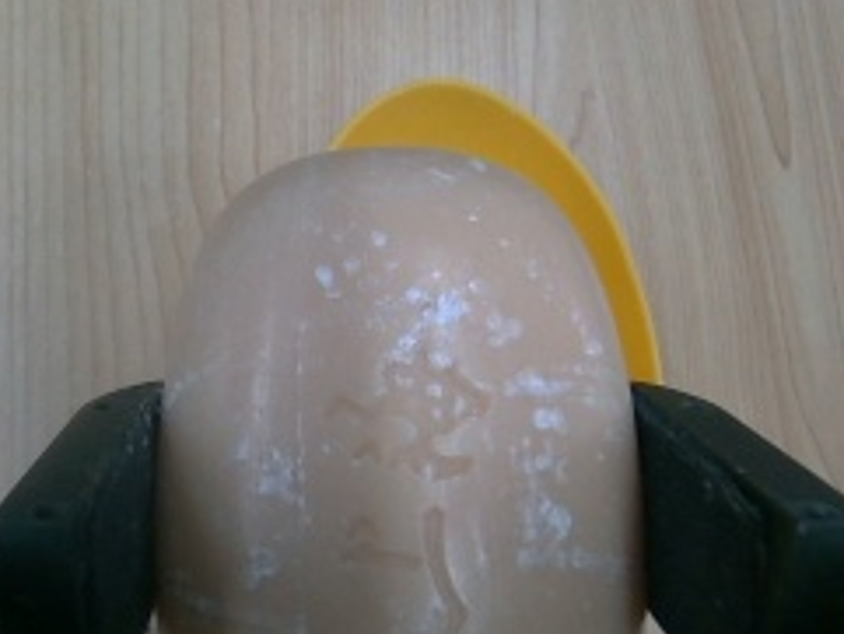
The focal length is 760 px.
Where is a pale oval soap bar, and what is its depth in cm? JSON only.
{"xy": [400, 506], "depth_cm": 6.7}
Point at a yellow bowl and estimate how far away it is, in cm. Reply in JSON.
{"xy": [450, 113], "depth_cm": 16.8}
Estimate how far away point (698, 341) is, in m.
0.215
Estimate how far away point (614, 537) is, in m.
0.076
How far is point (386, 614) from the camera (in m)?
0.067
